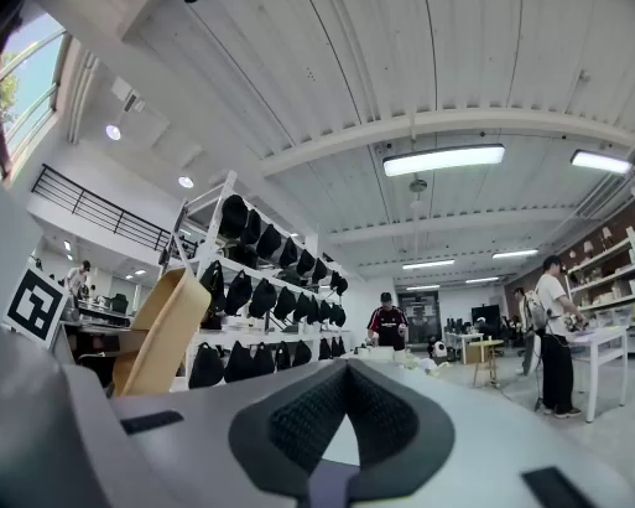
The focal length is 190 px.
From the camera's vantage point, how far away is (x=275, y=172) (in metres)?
2.066

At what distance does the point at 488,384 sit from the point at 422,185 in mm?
3210

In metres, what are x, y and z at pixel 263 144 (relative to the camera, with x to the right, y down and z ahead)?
(-0.616, -1.193, 1.912)

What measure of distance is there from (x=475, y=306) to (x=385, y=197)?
14.816 ft

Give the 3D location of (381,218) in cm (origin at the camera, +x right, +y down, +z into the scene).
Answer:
(107.8, -61.3, 303.1)

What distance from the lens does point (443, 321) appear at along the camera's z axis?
4.427m

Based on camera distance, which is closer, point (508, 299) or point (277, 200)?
point (277, 200)

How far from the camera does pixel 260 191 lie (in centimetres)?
214.4

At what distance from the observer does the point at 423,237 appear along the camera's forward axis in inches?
133.81

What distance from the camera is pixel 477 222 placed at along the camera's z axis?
2.418m

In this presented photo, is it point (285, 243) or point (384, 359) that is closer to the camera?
point (285, 243)

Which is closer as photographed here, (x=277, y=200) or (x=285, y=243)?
(x=285, y=243)

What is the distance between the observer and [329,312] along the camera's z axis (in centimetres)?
196.5

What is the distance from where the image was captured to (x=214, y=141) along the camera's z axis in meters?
1.580

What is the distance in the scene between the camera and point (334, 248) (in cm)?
388.6

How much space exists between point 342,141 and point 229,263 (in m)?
1.419

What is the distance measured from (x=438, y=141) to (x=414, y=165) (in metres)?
0.500

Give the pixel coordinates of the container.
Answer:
(165,328)
